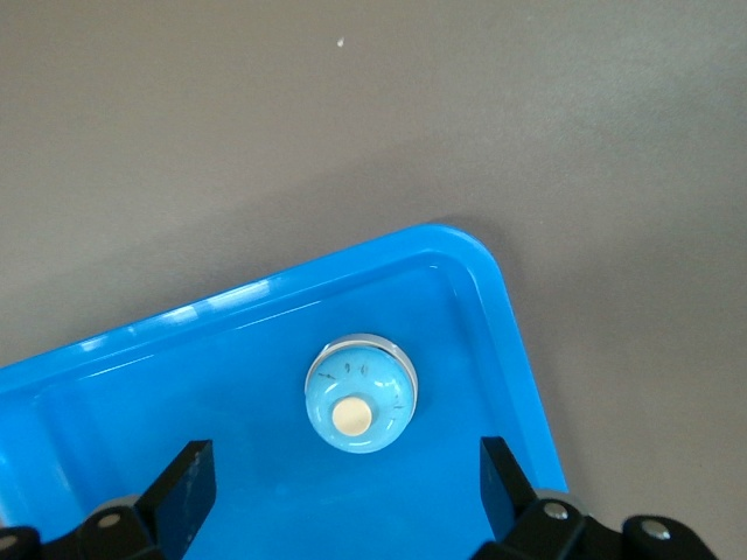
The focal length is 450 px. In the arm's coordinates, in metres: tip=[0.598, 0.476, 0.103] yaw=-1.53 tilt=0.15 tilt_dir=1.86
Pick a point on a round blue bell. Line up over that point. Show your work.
Round blue bell: at (361, 394)
Where the gripper would land: (372, 379)
Offset right in the picture ≈ -0.005 m
Offset up in the picture ≈ -0.007 m
Picture right, in the arm's axes = (cos(yaw), sin(yaw)) = (cos(-1.53), sin(-1.53)) = (0.041, -0.999)
Picture up, in the arm's axes = (-sin(yaw), cos(yaw)) = (0.999, 0.041)
Move = offset right * picture right + offset up * picture up = -0.005 * (0.041, -0.999) + (-0.007) * (0.999, 0.041) = (-0.007, 0.005) m
Goal = tip + move = (0.598, 0.476) + (-0.007, 0.005) = (0.591, 0.481) m
Distance to move = sqrt((-0.007)^2 + 0.005^2) = 0.009 m
Lined up before moving (within 0.02 m)? 0.009 < 0.02, so yes
